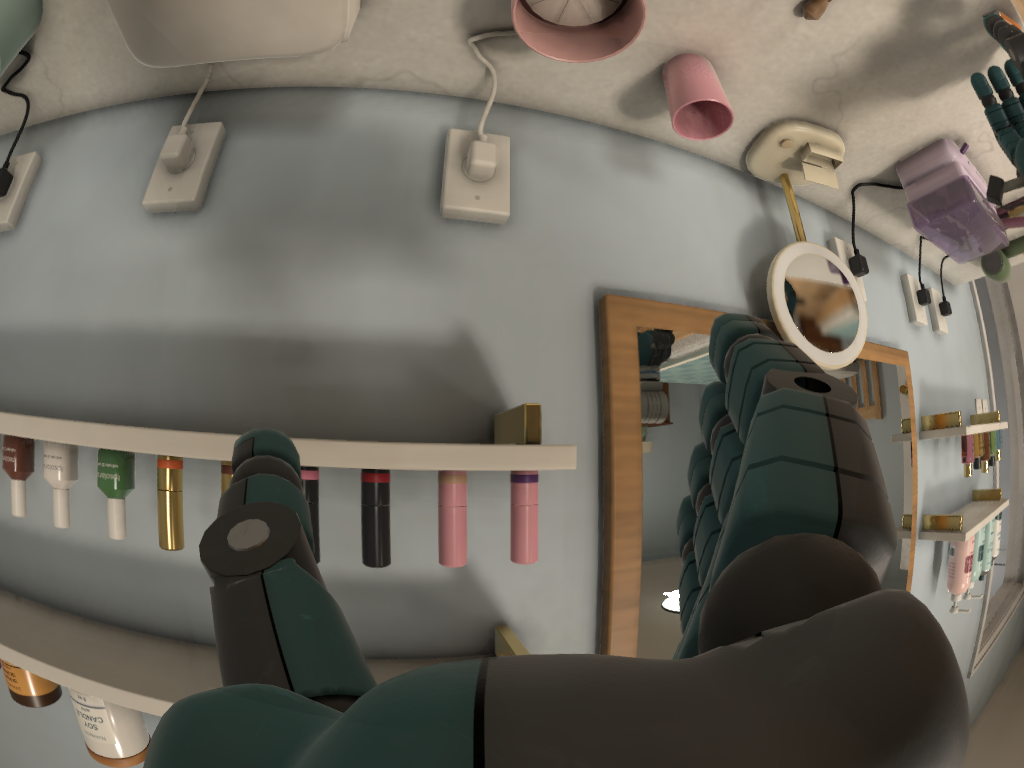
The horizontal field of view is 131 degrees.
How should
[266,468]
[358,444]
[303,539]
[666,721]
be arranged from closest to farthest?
[666,721] → [303,539] → [266,468] → [358,444]

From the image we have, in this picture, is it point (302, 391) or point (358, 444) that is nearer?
point (358, 444)

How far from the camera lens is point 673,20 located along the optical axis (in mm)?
339

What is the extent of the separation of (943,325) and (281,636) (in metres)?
1.305

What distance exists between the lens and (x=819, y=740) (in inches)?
0.84

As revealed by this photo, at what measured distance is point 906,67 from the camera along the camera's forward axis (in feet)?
0.962

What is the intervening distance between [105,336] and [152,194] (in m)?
0.159

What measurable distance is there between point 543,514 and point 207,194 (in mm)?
498

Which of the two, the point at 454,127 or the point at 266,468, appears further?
the point at 454,127

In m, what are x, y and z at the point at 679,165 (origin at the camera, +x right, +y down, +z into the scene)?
(0.239, -0.312, 0.557)

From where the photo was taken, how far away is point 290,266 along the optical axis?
39.8cm

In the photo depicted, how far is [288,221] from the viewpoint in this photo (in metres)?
0.403

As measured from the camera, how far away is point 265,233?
395 millimetres

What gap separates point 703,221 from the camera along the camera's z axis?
1.800 feet

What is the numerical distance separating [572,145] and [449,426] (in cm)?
38.0

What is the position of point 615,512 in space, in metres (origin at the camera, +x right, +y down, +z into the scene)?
(0.103, 0.127, 0.424)

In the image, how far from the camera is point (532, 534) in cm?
31.3

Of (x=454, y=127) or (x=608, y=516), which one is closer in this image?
(x=608, y=516)

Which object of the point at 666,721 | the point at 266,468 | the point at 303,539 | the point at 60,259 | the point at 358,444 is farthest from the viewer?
the point at 60,259

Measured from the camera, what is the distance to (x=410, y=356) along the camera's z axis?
16.41 inches

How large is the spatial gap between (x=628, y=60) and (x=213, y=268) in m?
0.505

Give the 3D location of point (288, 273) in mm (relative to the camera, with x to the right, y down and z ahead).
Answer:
(-221, -109, 396)

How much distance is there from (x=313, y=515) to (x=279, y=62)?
19.44 inches
